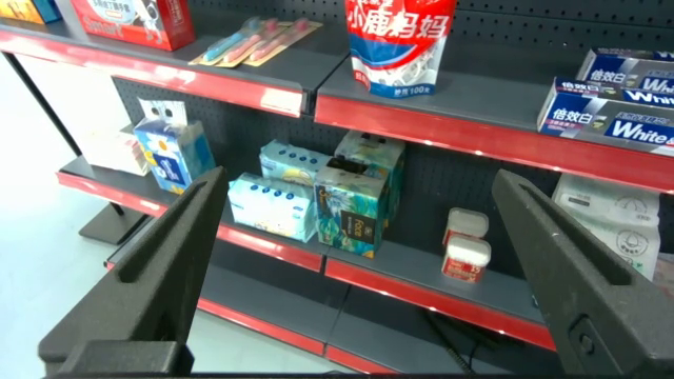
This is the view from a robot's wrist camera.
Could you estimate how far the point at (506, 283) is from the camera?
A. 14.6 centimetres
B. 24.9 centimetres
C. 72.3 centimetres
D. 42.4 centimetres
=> C
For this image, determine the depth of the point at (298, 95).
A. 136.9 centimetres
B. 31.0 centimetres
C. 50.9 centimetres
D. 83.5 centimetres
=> C
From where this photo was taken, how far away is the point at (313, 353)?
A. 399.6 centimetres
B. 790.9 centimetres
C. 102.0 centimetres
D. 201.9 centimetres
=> C
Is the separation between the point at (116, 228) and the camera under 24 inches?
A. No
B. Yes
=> A
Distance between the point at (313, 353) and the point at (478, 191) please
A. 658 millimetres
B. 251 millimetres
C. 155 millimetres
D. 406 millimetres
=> A
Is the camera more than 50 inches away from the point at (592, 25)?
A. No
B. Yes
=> A
